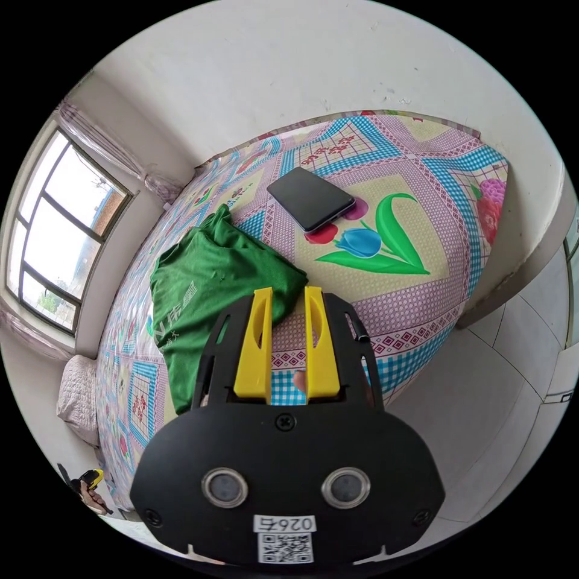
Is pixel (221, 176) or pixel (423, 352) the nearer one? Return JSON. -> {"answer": "pixel (423, 352)"}
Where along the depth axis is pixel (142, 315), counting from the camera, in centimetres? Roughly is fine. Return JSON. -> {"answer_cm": 48}
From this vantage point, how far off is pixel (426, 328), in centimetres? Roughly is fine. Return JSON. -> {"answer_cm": 14}
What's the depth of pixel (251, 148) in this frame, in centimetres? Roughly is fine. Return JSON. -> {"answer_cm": 64}
